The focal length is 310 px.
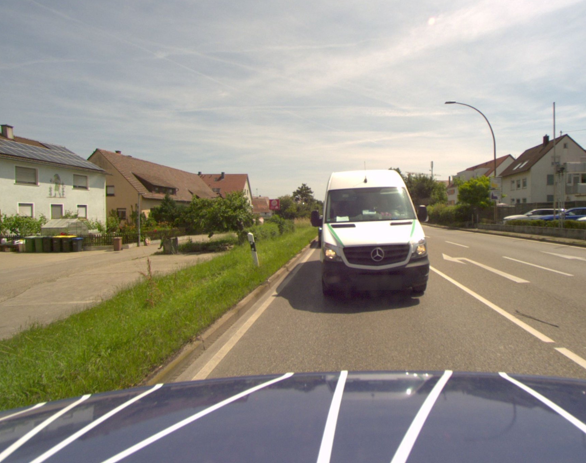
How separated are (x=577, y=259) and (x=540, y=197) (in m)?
38.0

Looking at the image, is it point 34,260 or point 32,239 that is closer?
point 34,260

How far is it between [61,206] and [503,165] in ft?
226

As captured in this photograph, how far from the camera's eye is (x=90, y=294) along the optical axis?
33.8 feet

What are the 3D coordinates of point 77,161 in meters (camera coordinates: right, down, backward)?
(-19.79, -6.75, -33.07)

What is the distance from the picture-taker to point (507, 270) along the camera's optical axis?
7.62 m

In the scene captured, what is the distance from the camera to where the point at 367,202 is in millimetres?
7046

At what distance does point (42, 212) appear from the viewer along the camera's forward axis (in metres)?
28.8

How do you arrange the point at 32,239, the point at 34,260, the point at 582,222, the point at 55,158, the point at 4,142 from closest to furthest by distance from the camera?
1. the point at 582,222
2. the point at 34,260
3. the point at 32,239
4. the point at 4,142
5. the point at 55,158

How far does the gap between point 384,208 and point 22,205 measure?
99.4 ft

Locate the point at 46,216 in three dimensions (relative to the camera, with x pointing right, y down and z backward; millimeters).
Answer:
(-19551, -1371, -29164)

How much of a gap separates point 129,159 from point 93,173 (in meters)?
12.9

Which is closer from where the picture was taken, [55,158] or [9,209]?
[9,209]

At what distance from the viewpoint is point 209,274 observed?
410 inches

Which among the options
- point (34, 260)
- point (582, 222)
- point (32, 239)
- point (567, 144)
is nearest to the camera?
point (582, 222)

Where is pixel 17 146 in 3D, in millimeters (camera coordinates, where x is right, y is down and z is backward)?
(-21556, -6973, -28845)

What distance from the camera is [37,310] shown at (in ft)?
29.4

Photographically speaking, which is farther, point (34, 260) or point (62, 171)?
point (62, 171)

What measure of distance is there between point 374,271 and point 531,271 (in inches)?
216

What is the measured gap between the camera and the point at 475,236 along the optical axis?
1767 centimetres

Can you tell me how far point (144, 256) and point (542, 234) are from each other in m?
22.7

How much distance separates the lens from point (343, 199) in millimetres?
6321

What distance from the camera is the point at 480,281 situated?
6.60 m
